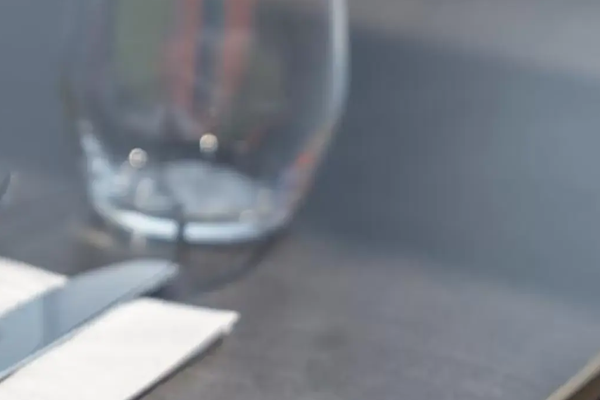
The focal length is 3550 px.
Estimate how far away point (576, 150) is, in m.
1.271
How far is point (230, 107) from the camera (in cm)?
116.6
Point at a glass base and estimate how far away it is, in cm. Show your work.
Location: (187, 203)
Endpoints: (87, 190), (288, 215)
Apparent span = √((288 − 87)² + (215 − 190)²) = 203 px
Real span ≈ 6.7 cm
Distance = focal length × real span / apparent span = 3550 × 6.7 / 203 = 117.2 cm
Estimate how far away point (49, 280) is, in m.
1.124
